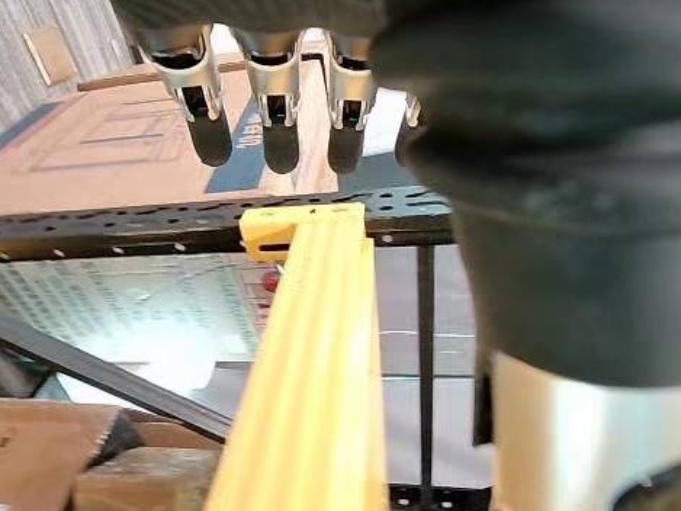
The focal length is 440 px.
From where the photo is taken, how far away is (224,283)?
0.635 meters

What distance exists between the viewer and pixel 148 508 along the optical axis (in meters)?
0.328

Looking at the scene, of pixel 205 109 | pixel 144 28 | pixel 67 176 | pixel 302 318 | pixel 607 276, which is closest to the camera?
pixel 607 276

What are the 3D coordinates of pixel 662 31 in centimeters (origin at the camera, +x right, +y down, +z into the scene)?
(3.1, -2.1, 4.1)

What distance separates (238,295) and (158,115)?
0.375m

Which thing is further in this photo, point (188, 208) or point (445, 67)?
point (188, 208)

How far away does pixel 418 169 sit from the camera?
6.1 cm

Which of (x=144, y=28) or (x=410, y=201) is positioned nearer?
(x=144, y=28)

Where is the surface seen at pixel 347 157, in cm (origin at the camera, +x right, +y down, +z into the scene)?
(0.3, -4.0, 17.6)

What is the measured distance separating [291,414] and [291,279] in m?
0.100

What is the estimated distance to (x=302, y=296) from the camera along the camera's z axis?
0.264m

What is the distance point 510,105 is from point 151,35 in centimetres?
7.6

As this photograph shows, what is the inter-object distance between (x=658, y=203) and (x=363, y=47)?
0.096 metres

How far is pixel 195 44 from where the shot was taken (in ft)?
0.331

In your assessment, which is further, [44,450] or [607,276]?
[44,450]

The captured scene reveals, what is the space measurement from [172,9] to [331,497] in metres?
0.168

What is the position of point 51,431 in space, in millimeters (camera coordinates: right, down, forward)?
(-254, 155, 374)

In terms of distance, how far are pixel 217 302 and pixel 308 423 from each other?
1.672 ft

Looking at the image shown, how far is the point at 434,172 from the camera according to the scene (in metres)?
0.057

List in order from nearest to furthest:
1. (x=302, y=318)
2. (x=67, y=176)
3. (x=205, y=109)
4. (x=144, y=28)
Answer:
1. (x=144, y=28)
2. (x=205, y=109)
3. (x=302, y=318)
4. (x=67, y=176)

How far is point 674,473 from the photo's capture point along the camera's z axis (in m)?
0.055

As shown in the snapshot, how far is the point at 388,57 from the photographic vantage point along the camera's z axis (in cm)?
5.7

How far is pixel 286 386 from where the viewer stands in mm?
210
